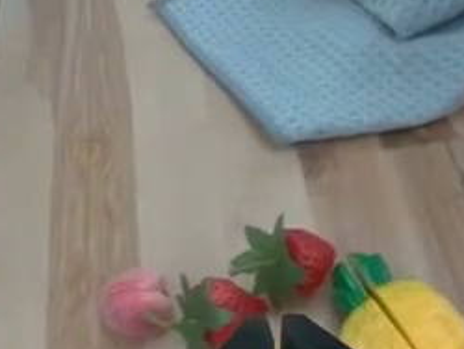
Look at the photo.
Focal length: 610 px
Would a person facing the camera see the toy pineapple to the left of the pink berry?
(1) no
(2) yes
2
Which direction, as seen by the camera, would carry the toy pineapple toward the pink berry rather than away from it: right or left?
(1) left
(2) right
1
